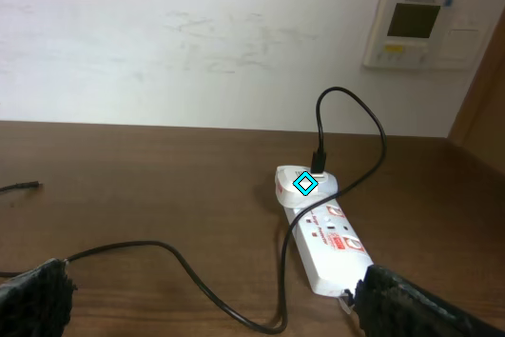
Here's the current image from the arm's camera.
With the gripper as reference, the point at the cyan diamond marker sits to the right.
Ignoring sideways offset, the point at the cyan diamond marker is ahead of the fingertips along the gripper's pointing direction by 25 cm.
